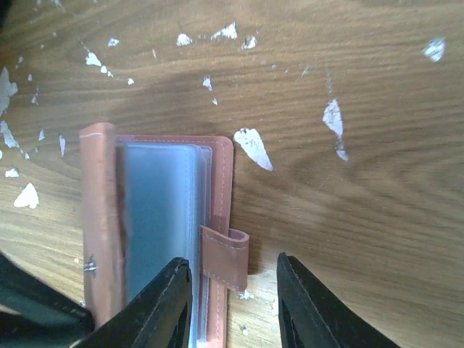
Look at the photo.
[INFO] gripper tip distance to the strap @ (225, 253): 20 mm
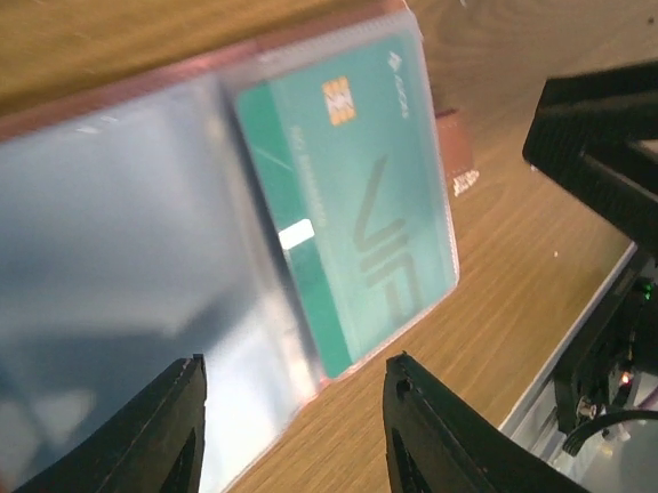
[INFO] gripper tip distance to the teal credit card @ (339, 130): 63 mm
